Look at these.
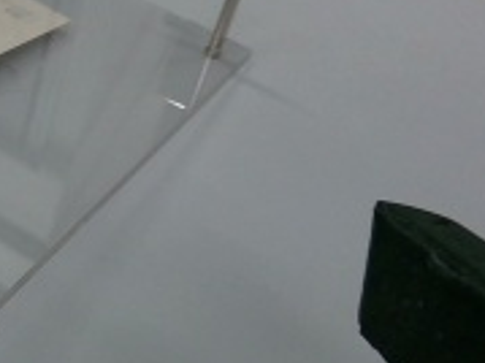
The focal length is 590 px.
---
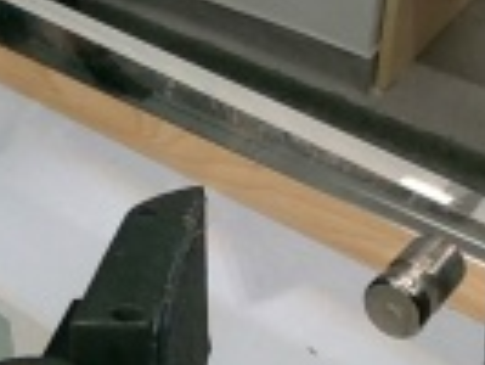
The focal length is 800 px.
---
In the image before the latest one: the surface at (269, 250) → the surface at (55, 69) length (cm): 11.6
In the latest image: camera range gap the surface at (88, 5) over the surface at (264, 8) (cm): 27.2
